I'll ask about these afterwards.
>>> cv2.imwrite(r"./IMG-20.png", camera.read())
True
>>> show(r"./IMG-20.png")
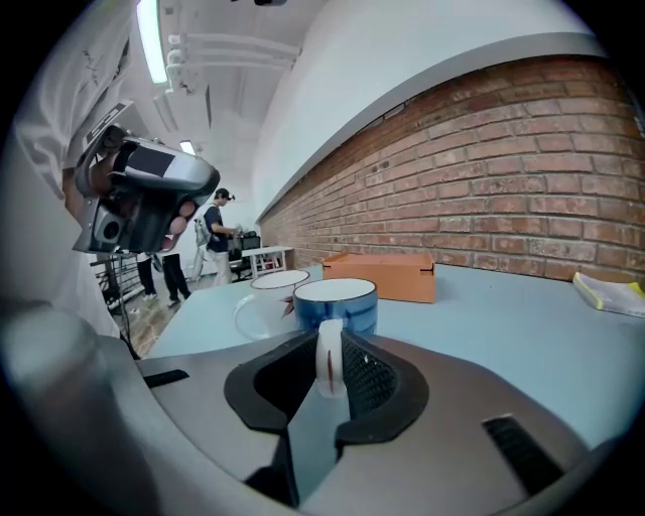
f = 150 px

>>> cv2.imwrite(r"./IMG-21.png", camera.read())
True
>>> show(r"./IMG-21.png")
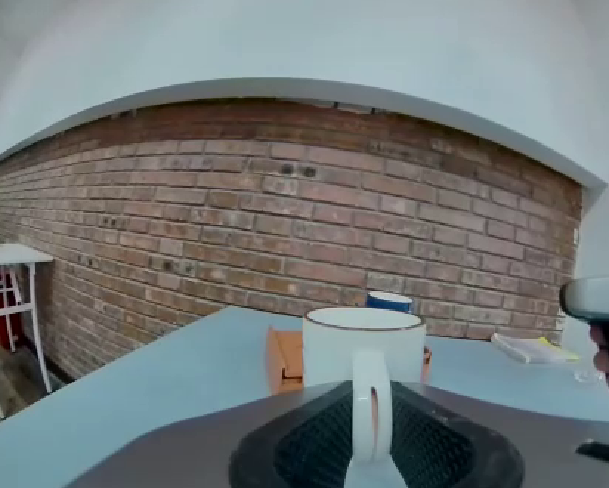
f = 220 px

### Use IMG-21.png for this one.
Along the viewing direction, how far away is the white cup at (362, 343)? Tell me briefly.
Depth: 9.7 cm.

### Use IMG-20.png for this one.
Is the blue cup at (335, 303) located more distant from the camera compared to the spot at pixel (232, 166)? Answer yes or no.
no

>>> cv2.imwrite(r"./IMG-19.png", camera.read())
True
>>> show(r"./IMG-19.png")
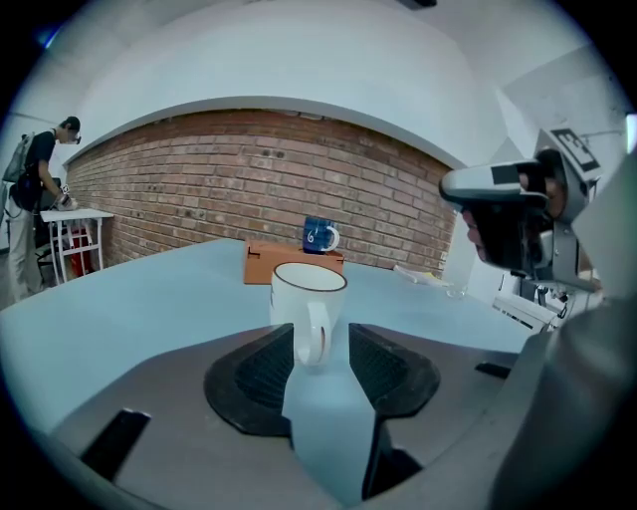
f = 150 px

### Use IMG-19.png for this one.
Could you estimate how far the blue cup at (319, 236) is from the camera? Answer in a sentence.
It's about 35.4 cm away.

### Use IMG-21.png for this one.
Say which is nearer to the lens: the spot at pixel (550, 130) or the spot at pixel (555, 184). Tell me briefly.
The spot at pixel (550, 130), by the look of it.

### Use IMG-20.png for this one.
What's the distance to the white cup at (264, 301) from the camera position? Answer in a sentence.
The depth is 15.9 cm.

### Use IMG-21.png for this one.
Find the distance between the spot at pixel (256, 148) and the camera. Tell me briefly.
Maybe 72.0 cm.

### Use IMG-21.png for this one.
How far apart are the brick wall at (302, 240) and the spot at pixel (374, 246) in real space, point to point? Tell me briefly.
About 21.4 cm.

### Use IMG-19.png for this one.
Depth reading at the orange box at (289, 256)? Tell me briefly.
Close to 31.5 cm.

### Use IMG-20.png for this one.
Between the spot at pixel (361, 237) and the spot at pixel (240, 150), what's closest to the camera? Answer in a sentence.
The spot at pixel (361, 237) is nearer.

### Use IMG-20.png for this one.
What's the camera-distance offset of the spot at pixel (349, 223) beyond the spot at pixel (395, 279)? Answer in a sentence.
That's about 62.7 cm.

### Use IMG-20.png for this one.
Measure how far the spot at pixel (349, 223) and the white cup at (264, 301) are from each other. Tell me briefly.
Around 81.2 cm, point to point.

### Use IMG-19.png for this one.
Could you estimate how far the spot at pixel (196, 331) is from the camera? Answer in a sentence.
The spot at pixel (196, 331) sits about 13.8 cm away.

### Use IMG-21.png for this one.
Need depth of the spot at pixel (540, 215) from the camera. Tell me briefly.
Estimated at 51.5 cm.

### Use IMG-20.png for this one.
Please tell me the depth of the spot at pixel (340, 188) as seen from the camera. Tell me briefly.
Close to 92.4 cm.

